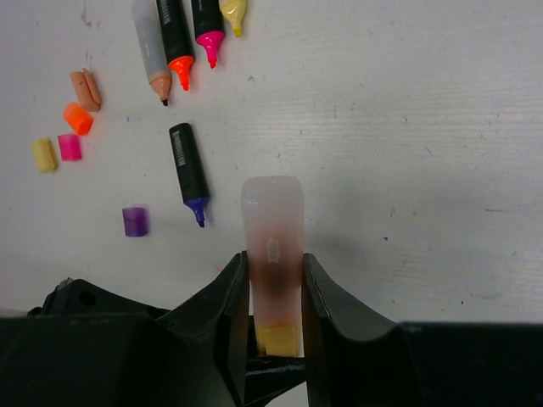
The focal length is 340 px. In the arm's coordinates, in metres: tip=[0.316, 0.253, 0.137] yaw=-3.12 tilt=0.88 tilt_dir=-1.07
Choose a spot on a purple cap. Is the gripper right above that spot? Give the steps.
Purple cap: at (134, 216)
Going straight down, the gripper lands at: (275, 248)
Gap right in the image ≈ -0.232 m
Gap up in the image ≈ -0.016 m (measured parallel to the ground, though from here the point appears above the landing spot)
Image right, in the arm's axes = (cos(yaw), sin(yaw)) = (cos(-3.12), sin(-3.12)) = (-1.000, -0.022)
Image up, in the arm's axes = (-sin(yaw), cos(yaw)) = (0.022, -1.000)
Move = gap right × image right + gap up × image up = -0.232 × (-1.000, -0.022) + (-0.016) × (0.022, -1.000) = (0.232, 0.021) m
Goal = tip + move = (0.316, 0.253) + (0.232, 0.021) = (0.548, 0.274) m
Distance to move = √(0.232² + 0.021²) = 0.233 m
Lined up (within 0.02 m)? 0.233 ≥ 0.02, so no
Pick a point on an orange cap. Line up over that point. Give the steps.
Orange cap: at (80, 120)
Going straight down, the gripper lands at: (275, 248)
Gap right in the image ≈ -0.312 m
Gap up in the image ≈ 0.089 m
Image right, in the arm's axes = (cos(yaw), sin(yaw)) = (cos(-3.12), sin(-3.12)) = (-1.000, -0.022)
Image up, in the arm's axes = (-sin(yaw), cos(yaw)) = (0.022, -1.000)
Move = gap right × image right + gap up × image up = -0.312 × (-1.000, -0.022) + 0.089 × (0.022, -1.000) = (0.314, -0.082) m
Goal = tip + move = (0.316, 0.253) + (0.314, -0.082) = (0.630, 0.171) m
Distance to move = √(0.314² + (-0.082)²) = 0.325 m
Already lined up (within 0.02 m)? 0.325 ≥ 0.02, so no
